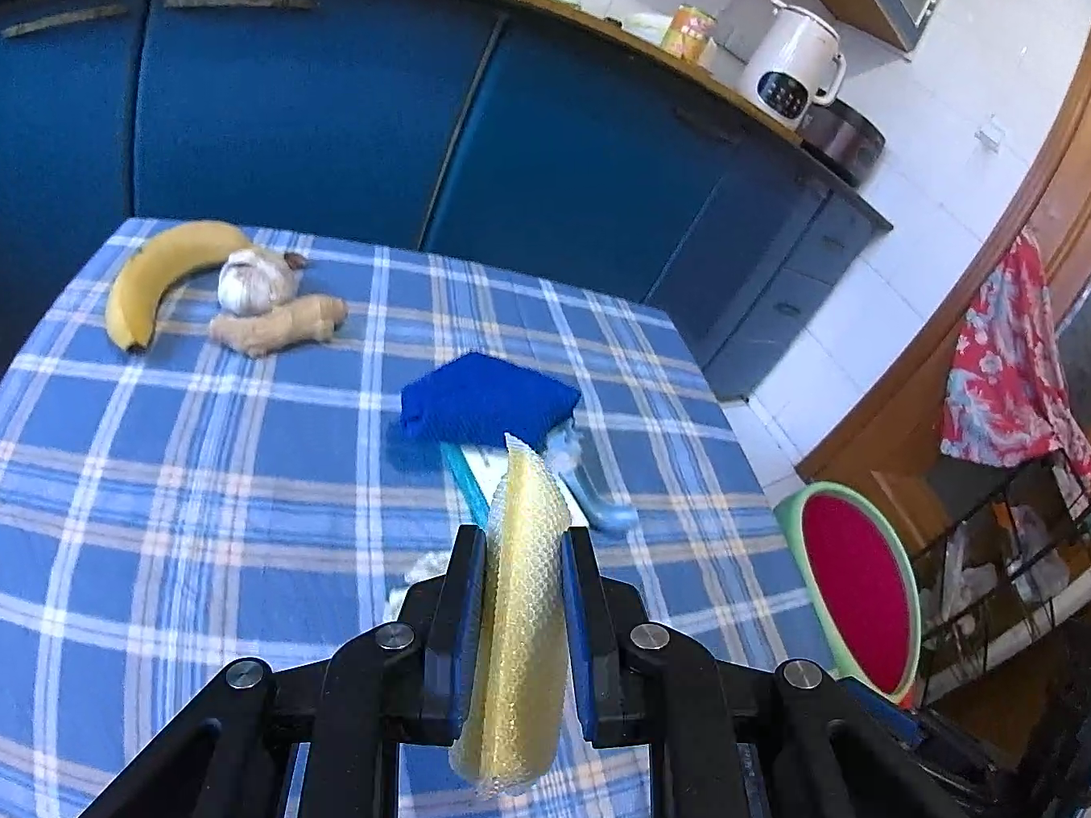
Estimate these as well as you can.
> If my eyes are on the banana and I'm where the camera is, should I glance left or right to spot the yellow sponge?
A) left B) right
B
> If the camera turned away from the banana by mistake, from which edge of the view would the banana leave, right or left?
A) left B) right
A
> With +z pointing forward from the camera, does the yellow sponge have the lesser z coordinate compared with the banana?
A) yes B) no
A
> A rope from the camera is just long enough to reach the yellow sponge. Would it reach the banana too?
A) yes B) no
B
